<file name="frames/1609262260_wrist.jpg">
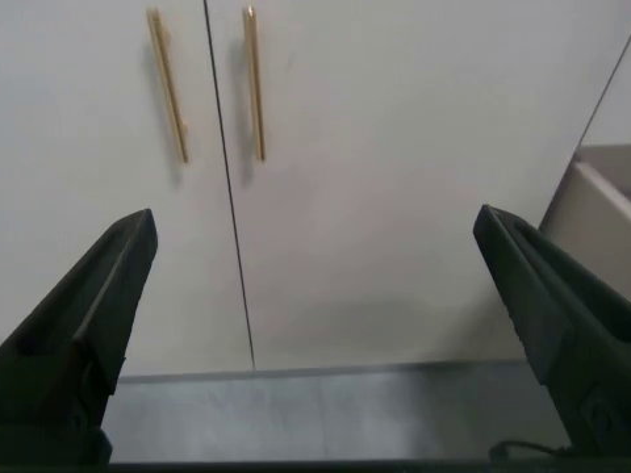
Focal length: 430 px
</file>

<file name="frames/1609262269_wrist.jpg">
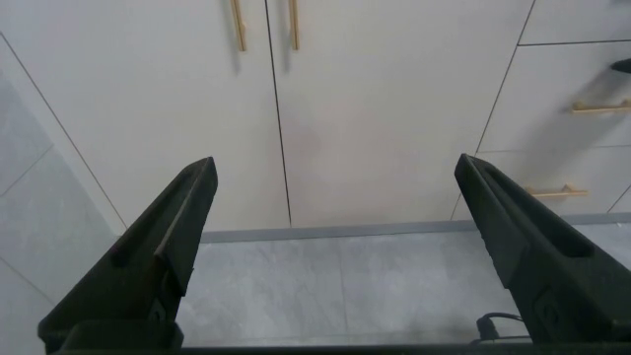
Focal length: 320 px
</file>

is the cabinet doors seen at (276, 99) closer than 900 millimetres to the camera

yes

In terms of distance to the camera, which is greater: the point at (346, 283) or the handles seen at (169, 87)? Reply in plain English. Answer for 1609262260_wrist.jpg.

From the camera's viewpoint, the farther of the point at (346, 283) and the handles seen at (169, 87) is the point at (346, 283).

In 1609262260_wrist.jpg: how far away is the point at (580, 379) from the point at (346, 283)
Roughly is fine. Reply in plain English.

The real-world distance between the point at (346, 283) and the point at (580, 379) is approximately 539 millimetres.

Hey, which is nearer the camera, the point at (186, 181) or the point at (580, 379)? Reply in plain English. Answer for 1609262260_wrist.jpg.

Between the point at (186, 181) and the point at (580, 379), the lens is nearest to the point at (580, 379).

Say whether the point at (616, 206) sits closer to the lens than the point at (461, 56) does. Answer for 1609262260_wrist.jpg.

no

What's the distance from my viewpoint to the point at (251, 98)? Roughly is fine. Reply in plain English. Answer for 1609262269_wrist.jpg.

Relative to the camera, the point at (251, 98) sits at a depth of 559 millimetres.

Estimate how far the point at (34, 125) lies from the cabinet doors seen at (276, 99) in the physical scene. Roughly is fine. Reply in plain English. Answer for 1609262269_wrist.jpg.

A string stretched from the cabinet doors seen at (276, 99) to the point at (34, 125) would measure 410 millimetres.

